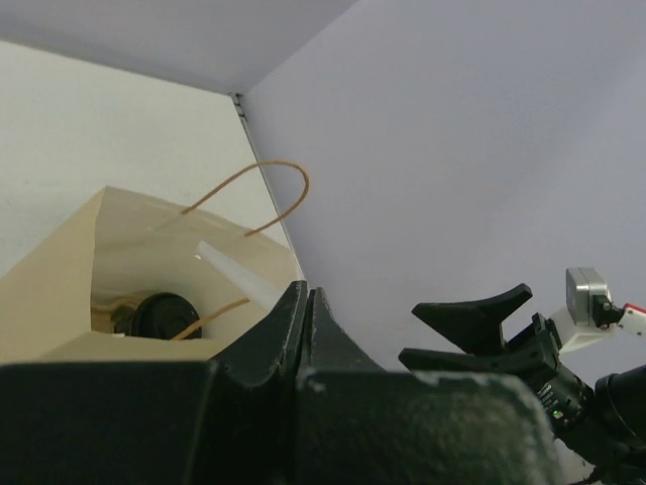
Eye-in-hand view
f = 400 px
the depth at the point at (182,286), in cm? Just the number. 49.8
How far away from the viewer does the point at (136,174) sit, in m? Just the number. 0.647
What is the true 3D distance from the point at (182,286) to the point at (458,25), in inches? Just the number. 26.1
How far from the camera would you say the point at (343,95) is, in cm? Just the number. 85.5
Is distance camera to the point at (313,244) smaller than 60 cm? No.
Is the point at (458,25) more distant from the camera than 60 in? No.
